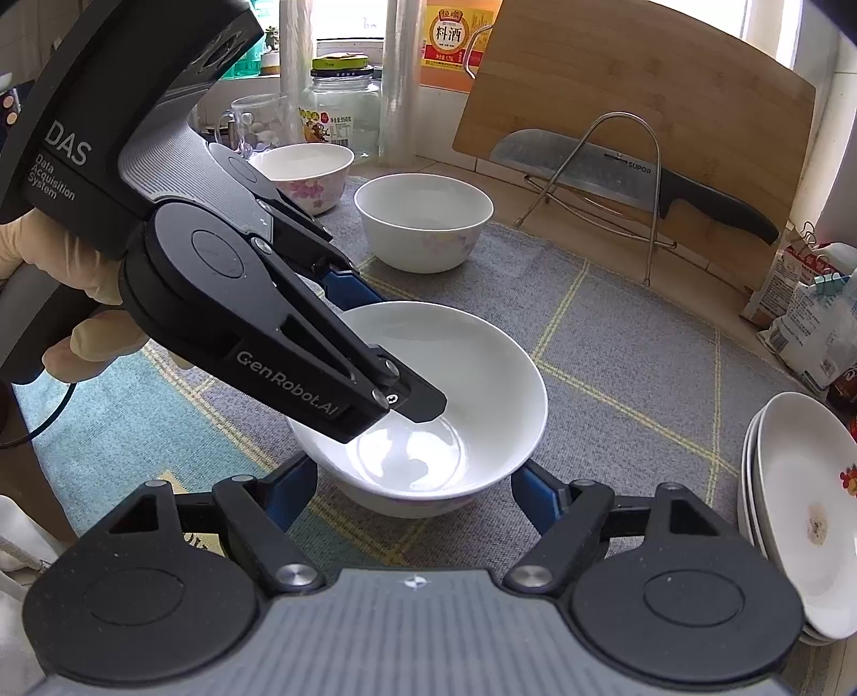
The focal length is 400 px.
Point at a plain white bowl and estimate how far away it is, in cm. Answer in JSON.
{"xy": [429, 235], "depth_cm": 25.7}
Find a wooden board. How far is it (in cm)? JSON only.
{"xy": [697, 110], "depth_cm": 24.3}
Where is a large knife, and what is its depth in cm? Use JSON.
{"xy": [605, 172], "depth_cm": 30.6}
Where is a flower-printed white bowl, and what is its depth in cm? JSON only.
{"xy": [305, 180], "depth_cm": 30.8}
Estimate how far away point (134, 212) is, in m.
0.069
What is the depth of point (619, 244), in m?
0.378
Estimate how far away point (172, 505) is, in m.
0.071
